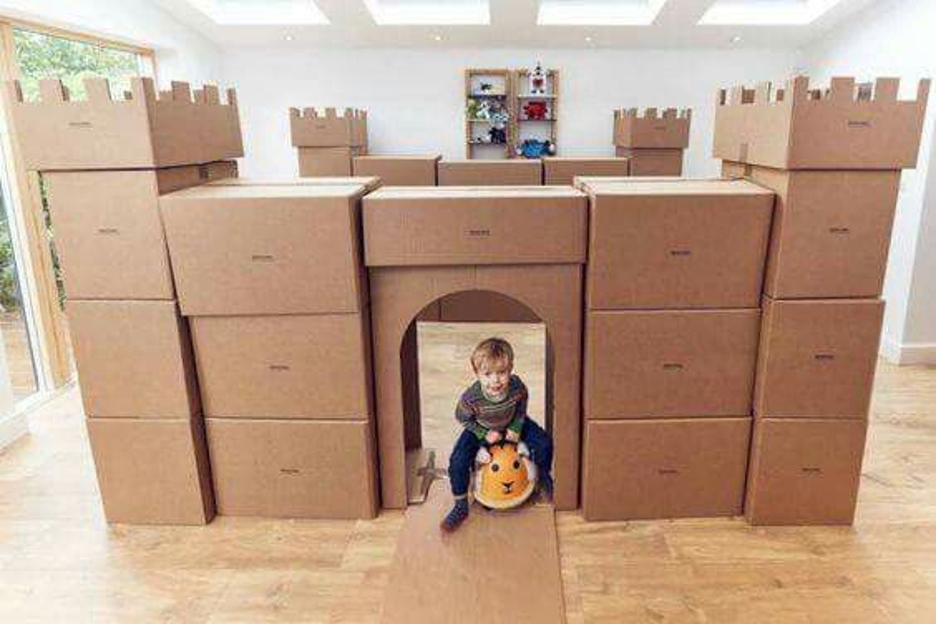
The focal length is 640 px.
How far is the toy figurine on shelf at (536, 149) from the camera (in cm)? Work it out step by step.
Edge pixels: (516, 149), (555, 149)
Real size: about 34.5 cm
Size in the image = 555 - 516 = 39 px
Distance = focal length * real size / size in the image = 640 * 34.5 / 39 = 566.2 cm
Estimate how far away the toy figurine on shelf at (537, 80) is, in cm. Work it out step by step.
Edge pixels: (539, 62), (539, 94)
Real size: about 27.9 cm
Size in the image = 94 - 62 = 32 px
Distance = focal length * real size / size in the image = 640 * 27.9 / 32 = 558.0 cm
